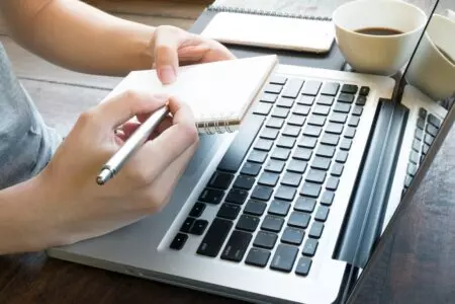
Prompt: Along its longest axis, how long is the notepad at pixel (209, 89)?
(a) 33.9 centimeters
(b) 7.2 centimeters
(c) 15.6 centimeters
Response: (c) 15.6 centimeters

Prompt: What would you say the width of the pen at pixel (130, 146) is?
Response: 1.1 centimeters

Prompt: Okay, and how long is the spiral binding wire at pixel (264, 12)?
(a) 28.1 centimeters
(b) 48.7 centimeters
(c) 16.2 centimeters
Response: (c) 16.2 centimeters

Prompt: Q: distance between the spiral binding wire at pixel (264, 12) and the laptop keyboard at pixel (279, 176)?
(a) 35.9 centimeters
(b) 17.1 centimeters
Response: (a) 35.9 centimeters

